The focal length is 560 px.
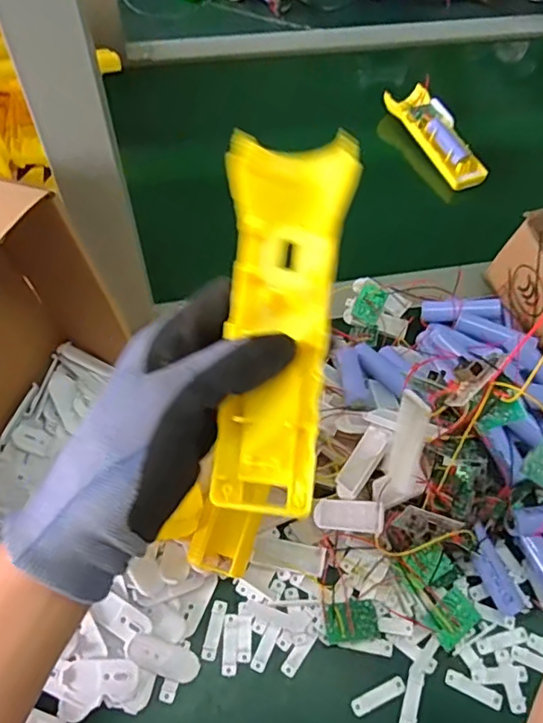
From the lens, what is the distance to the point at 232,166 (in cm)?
24.8

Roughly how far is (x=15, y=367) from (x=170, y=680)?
0.781ft

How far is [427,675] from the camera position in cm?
37.5

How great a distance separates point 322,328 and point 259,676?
26.1 centimetres

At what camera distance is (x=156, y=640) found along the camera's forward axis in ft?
1.20

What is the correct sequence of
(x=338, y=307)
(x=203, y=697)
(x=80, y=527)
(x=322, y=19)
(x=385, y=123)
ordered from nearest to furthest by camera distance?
(x=80, y=527), (x=203, y=697), (x=338, y=307), (x=385, y=123), (x=322, y=19)

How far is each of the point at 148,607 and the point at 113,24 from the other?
0.63m

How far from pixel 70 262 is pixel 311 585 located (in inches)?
11.33

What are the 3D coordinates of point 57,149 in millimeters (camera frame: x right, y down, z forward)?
(-121, -121, 320)

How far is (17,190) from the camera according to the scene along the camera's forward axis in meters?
0.29

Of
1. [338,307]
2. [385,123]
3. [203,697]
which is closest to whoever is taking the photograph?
[203,697]

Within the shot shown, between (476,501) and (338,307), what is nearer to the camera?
(476,501)

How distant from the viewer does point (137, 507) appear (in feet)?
0.72

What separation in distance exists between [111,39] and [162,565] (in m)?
0.60

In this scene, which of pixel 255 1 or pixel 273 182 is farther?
pixel 255 1

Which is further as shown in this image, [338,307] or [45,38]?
[338,307]

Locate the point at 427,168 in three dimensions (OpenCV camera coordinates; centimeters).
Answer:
(17.9, -22.1, 64.8)

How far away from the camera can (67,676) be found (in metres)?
0.36

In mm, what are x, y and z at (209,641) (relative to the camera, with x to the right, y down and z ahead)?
(-42, 189, 381)

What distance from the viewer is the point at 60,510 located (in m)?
0.21

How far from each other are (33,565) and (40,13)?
24.6 centimetres

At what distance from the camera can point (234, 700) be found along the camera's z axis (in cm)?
36.6

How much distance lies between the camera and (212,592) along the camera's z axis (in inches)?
15.58
